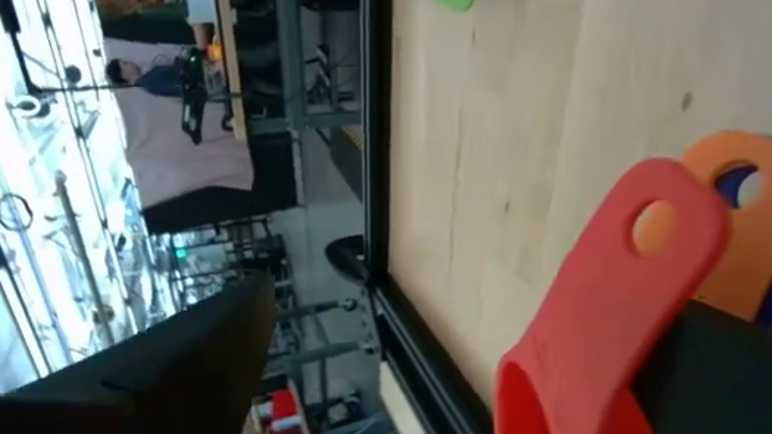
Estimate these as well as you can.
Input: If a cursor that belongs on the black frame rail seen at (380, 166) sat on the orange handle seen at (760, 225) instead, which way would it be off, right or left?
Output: right
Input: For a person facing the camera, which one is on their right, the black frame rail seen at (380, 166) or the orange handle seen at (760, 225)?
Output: the black frame rail
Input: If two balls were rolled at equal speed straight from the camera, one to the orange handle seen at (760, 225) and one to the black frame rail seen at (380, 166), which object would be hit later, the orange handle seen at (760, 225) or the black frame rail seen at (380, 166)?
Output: the black frame rail
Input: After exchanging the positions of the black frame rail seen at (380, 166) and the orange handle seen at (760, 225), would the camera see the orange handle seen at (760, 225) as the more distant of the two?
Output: yes
